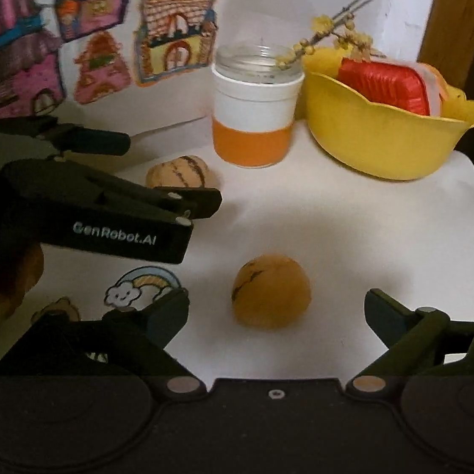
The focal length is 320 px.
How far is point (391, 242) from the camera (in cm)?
26.0
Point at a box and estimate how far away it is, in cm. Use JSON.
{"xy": [388, 88], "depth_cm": 26.7}
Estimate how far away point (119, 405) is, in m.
0.04
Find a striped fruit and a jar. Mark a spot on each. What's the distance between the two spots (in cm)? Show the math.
Striped fruit: at (182, 175), depth: about 22.3 cm
Jar: at (254, 107), depth: about 25.8 cm
Offset in the image plane: about 8.0 cm
Depth offset = 25.8 - 22.3 = 3.5 cm
Distance = sqrt(offset in the image plane^2 + depth offset^2) = sqrt(8.0^2 + 3.5^2) = 8.7 cm
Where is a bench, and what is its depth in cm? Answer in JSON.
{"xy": [422, 243], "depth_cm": 26.4}
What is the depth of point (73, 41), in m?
0.17
